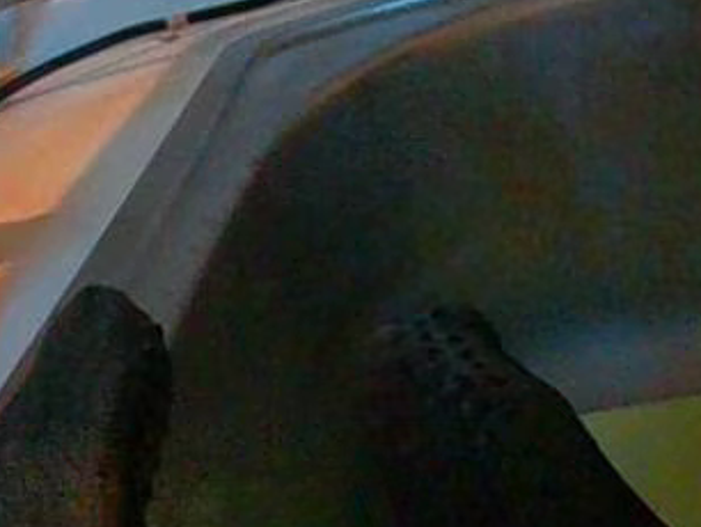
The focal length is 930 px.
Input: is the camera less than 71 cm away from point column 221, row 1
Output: Yep.
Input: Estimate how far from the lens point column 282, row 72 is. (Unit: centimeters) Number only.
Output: 32.0
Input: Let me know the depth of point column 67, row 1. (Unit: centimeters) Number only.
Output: 45.3
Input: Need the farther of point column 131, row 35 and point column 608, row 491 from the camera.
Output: point column 131, row 35
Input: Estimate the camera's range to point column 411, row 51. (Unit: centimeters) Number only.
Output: 30.9
